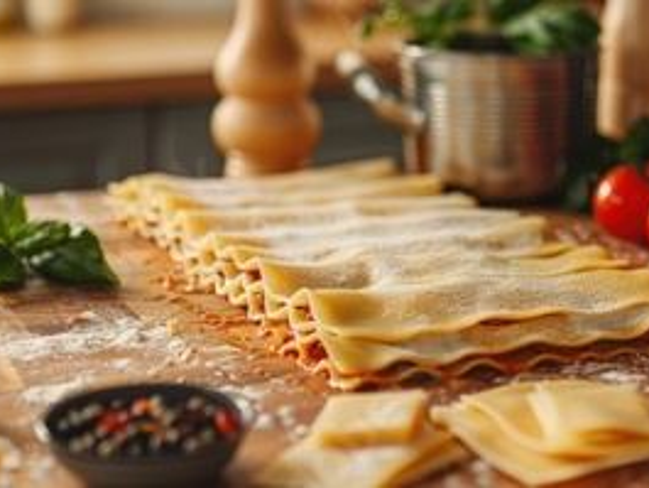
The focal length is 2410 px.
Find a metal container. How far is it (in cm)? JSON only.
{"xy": [486, 116], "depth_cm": 160.1}
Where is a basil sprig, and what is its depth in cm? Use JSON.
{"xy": [3, 246], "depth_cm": 143.8}
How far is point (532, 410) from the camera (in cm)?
121.7
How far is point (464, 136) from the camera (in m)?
1.615
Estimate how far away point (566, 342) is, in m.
1.313
